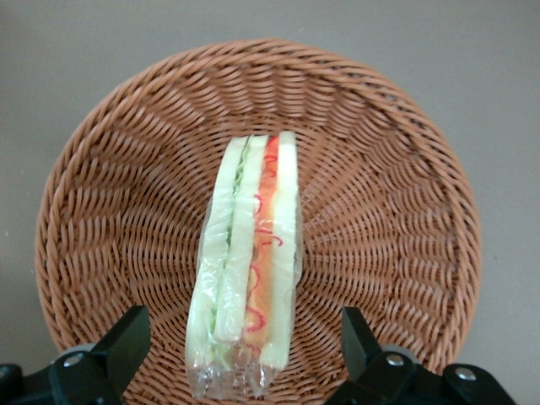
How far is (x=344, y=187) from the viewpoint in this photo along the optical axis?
9.75 inches

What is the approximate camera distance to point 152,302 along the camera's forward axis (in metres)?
0.26

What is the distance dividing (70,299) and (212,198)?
129 mm

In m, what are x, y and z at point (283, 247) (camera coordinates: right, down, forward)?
(0.006, 0.021, 0.173)

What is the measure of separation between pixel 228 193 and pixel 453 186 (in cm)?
14.1

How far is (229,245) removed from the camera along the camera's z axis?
0.560ft

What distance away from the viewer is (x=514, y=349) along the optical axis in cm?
28.2

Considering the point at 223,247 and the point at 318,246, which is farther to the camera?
the point at 318,246

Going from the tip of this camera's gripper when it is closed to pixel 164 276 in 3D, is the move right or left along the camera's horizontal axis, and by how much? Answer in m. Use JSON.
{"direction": "left", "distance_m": 0.073}

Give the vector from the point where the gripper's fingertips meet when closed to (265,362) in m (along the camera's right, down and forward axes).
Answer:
(0.009, 0.016, -0.020)

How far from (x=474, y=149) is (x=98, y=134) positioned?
0.28 meters

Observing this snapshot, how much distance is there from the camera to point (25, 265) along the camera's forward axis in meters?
0.27

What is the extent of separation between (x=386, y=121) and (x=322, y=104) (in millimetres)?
43

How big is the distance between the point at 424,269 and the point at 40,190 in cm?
30.4

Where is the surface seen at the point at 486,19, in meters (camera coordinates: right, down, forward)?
(0.163, -0.142, 0.248)

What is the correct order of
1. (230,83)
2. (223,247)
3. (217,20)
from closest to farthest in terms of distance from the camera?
(223,247), (230,83), (217,20)

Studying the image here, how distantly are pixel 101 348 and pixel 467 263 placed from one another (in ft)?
0.68

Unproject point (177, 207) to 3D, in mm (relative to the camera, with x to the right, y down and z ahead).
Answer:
(-73, 1, 252)

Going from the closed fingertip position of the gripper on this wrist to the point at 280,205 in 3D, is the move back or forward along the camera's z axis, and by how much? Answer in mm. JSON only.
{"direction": "forward", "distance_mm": 23}

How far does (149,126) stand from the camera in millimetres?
225

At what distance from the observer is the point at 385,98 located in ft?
0.66

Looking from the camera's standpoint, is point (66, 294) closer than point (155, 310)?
Yes

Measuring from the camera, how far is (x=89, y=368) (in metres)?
0.10

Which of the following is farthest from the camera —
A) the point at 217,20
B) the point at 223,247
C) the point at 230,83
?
the point at 217,20

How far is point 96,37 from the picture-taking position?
0.25 meters

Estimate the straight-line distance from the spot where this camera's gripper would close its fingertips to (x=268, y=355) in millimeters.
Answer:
26

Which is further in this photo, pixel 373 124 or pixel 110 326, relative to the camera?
pixel 110 326
